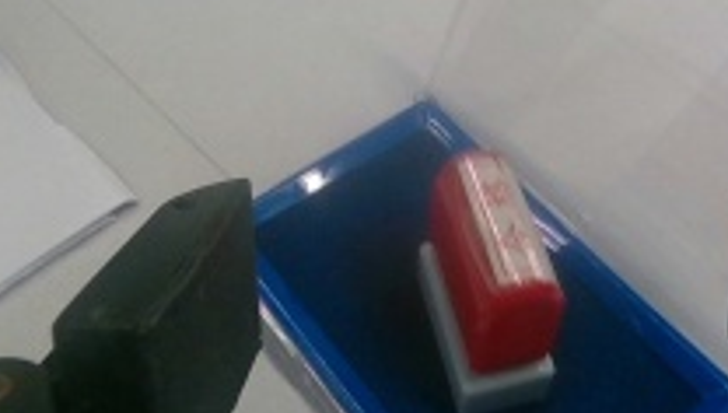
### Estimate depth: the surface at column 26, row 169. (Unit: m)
About 0.257 metres

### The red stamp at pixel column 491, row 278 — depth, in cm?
About 16.4 centimetres

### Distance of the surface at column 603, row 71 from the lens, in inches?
About 8.6 inches

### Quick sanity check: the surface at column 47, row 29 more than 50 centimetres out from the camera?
No

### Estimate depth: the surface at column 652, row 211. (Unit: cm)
About 23.7 centimetres

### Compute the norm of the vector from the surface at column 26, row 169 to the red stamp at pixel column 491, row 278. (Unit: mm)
About 169 millimetres

